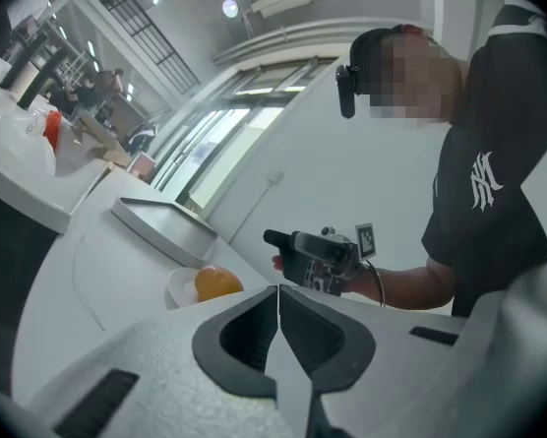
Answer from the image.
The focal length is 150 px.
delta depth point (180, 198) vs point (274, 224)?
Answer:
901 mm
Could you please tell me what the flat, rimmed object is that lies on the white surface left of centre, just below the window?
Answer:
It is a shallow, light grey rectangular tray.
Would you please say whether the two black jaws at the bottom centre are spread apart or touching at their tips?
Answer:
Touching at the tips
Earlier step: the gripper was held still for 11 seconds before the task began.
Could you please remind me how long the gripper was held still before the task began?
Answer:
The gripper was held still for 11 seconds.
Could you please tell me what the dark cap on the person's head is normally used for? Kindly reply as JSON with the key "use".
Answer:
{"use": "covering the head and shading it from light"}
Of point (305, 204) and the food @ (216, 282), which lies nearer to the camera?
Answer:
the food @ (216, 282)
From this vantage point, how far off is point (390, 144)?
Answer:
747 mm
